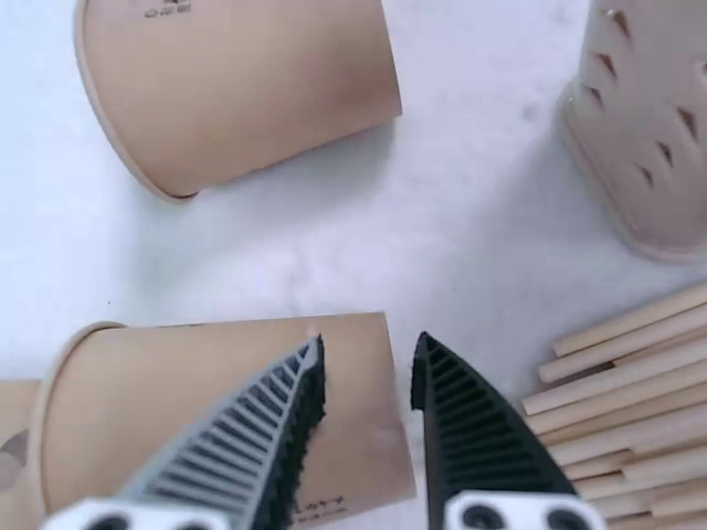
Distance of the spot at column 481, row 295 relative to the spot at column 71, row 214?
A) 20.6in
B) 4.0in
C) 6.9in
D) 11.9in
C
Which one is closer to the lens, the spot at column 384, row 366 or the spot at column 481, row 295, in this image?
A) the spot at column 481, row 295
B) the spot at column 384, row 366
B
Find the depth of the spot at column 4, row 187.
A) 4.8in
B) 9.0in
B
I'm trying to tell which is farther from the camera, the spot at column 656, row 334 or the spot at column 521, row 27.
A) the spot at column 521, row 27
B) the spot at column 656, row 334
A
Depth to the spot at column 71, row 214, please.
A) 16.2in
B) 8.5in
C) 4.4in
B
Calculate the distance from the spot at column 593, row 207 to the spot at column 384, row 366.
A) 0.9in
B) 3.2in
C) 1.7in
B
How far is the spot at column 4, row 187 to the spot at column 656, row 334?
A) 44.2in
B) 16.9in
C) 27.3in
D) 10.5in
D
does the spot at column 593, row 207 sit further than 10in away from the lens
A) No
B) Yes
A
